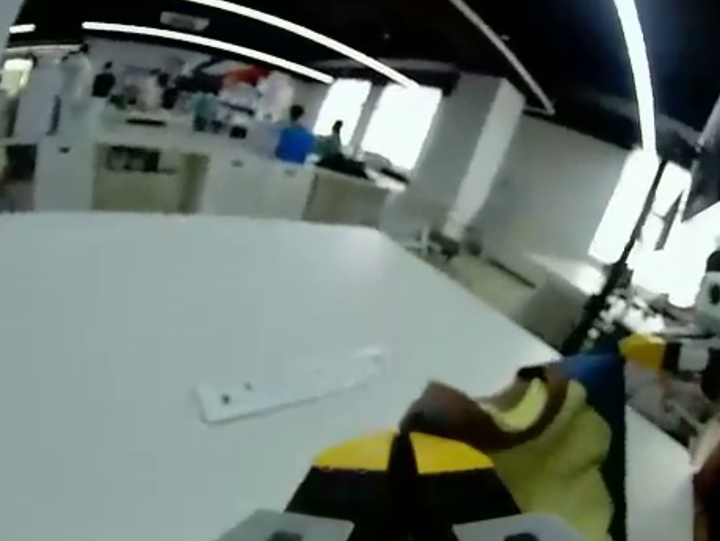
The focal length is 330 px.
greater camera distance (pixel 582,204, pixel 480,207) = Pixel 480,207
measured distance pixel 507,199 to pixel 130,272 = 4.60 m
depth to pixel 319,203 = 2.53 m
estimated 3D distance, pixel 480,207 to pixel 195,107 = 4.76 m
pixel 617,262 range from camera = 0.74 m
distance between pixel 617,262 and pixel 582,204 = 3.63 m
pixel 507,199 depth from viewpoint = 4.25 m
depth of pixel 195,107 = 4.53 m
